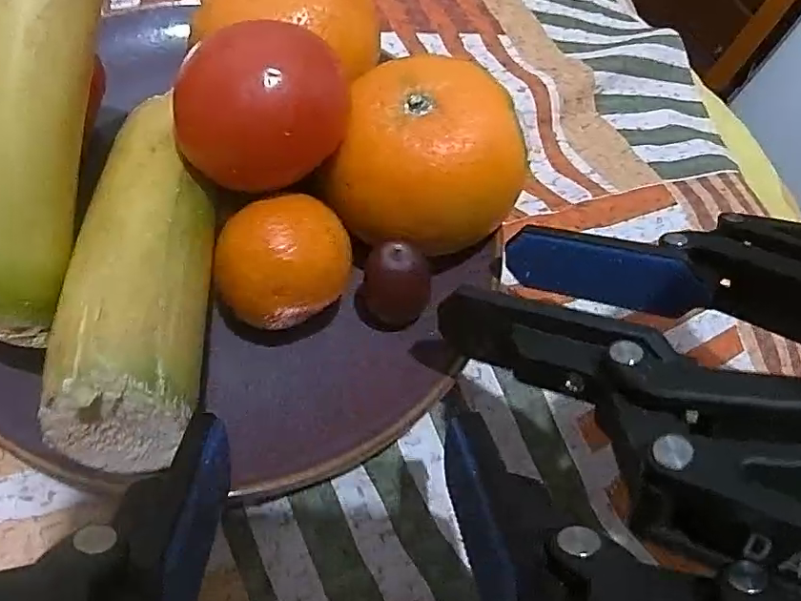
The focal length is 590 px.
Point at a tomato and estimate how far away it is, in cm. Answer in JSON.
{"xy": [261, 93], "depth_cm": 13.5}
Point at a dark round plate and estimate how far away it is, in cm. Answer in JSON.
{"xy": [309, 403], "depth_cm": 15.1}
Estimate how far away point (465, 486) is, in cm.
9.7
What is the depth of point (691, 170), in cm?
25.8
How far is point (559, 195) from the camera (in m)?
0.222
